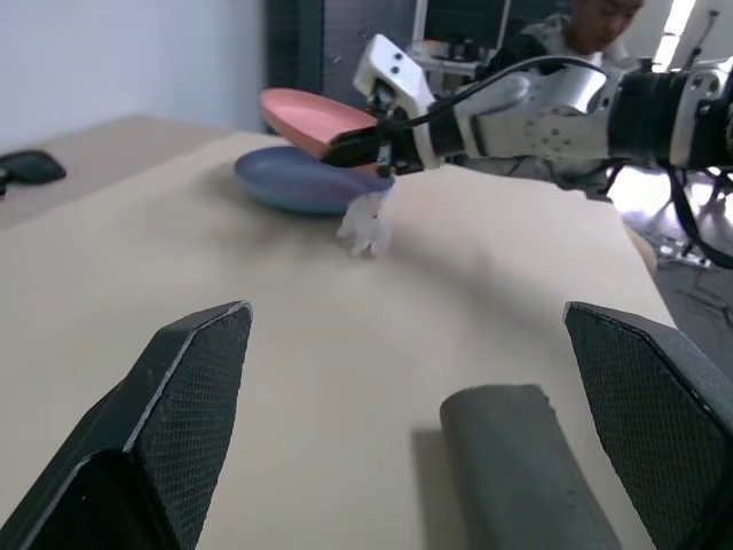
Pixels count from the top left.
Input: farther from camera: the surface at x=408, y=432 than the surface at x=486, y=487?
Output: yes
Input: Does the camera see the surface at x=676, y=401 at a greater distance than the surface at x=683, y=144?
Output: no
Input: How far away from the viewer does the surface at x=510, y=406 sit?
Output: about 0.233 m
